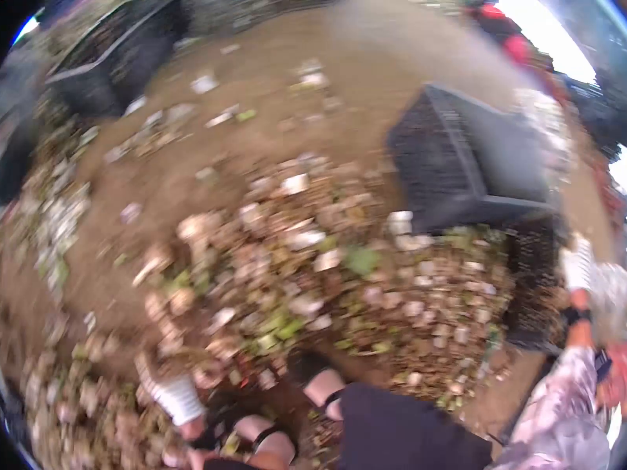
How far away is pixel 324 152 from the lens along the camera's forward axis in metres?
0.53

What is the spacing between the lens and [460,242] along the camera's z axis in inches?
20.14

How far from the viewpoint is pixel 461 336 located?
0.46 meters

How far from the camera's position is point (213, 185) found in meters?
0.47

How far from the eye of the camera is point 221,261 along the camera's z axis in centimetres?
44.1

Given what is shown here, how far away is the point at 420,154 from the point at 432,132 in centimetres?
6.6

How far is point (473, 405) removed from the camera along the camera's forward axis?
502 mm

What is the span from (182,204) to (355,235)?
1.217 feet

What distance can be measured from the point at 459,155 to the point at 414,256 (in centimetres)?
27.0

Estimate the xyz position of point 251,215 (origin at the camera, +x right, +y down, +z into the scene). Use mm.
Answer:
(-119, -37, 451)

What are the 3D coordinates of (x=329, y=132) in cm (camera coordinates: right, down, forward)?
(3.8, -25.0, 55.0)

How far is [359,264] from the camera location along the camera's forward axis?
1.616 feet

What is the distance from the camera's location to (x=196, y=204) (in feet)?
1.50

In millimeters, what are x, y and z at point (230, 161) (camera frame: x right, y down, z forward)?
(-181, -160, 487)

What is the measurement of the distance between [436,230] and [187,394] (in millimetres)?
600

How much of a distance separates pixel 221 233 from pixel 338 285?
253 millimetres

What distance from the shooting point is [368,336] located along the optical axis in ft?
1.60

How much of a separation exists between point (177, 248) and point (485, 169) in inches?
23.44

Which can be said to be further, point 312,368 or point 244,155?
point 244,155

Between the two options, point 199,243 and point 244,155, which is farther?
point 244,155
